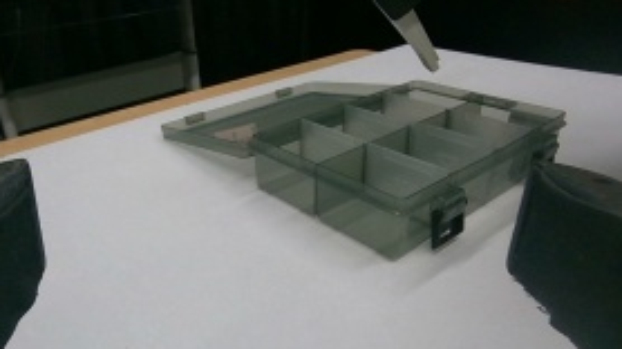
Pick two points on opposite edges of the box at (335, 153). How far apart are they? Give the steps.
True span: about 29.1 cm
Edges: (179, 120), (507, 191)
Apparent span = sqrt((507 - 179)^2 + (191 - 120)^2) = 336 px
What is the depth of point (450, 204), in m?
0.272
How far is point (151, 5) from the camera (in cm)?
195.1
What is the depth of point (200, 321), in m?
0.243
